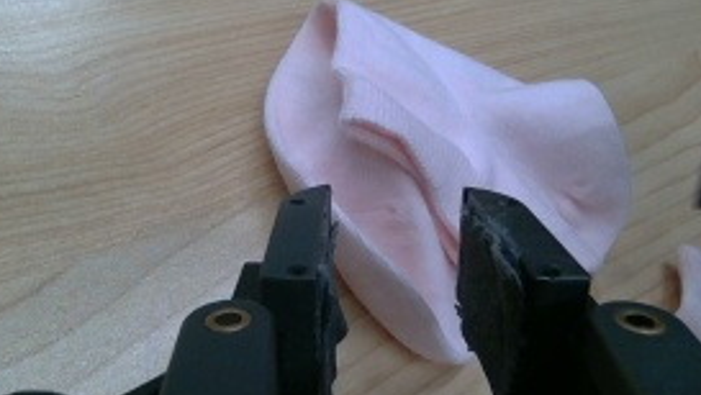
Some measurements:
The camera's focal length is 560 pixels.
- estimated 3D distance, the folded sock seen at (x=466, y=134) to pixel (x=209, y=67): 6.9 centimetres
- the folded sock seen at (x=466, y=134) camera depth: 13.4 centimetres
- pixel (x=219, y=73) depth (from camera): 14.8 centimetres
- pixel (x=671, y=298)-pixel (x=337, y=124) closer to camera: pixel (x=337, y=124)
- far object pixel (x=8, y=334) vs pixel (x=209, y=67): pixel (x=209, y=67)
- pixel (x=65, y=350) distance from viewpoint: 9.7 centimetres
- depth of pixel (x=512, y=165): 13.8 centimetres
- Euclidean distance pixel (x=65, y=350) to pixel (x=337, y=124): 6.9 centimetres
